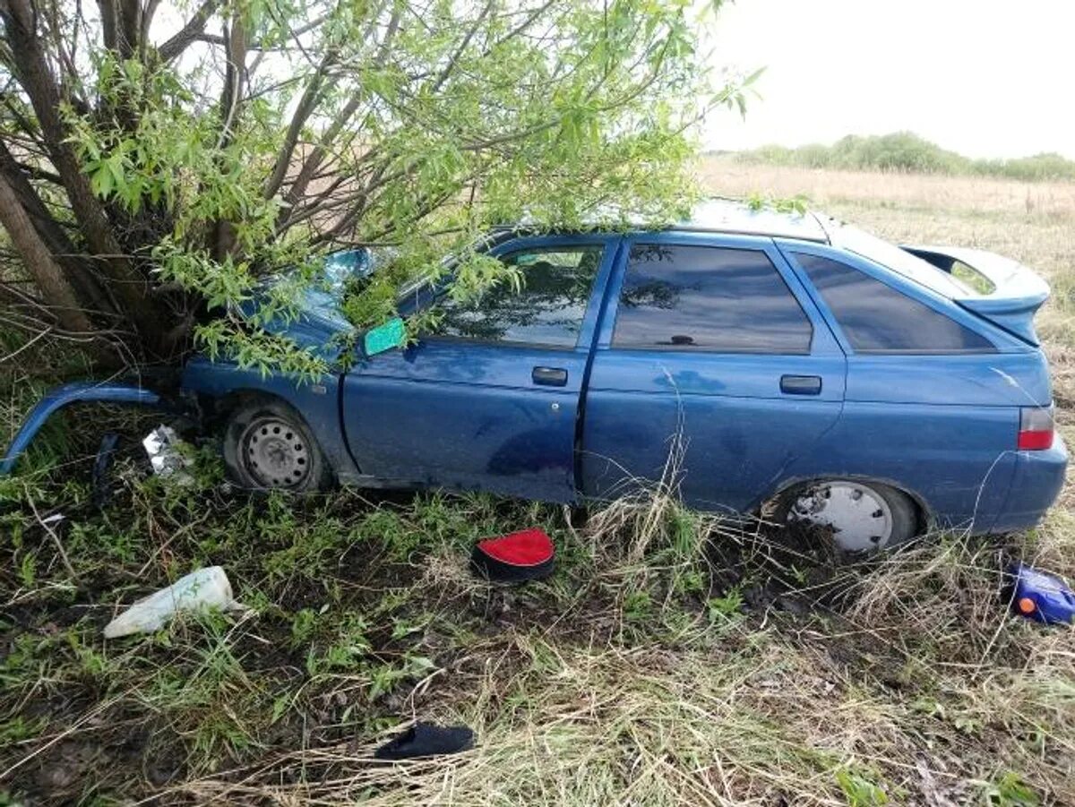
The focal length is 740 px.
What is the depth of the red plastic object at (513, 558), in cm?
301.0
